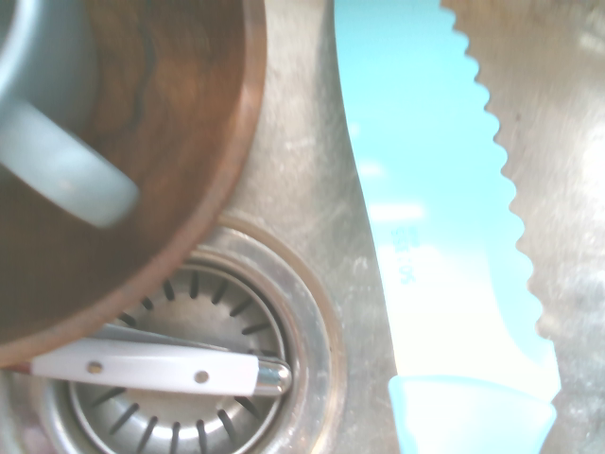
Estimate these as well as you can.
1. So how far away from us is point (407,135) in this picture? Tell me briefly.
Its depth is about 21.2 cm.
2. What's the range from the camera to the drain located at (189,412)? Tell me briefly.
Approximately 21.3 cm.
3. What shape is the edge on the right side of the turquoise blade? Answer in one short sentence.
It is wavy, with a row of scalloped serrations.
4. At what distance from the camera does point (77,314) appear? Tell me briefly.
I'd estimate 14.7 cm.
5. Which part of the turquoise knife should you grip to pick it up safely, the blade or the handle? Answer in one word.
Handle
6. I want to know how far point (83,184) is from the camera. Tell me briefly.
The depth is 12.2 cm.
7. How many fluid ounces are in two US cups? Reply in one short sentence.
Two US cups hold 16 US fluid ounces.
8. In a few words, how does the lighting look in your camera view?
Bright, hazy and somewhat washed out
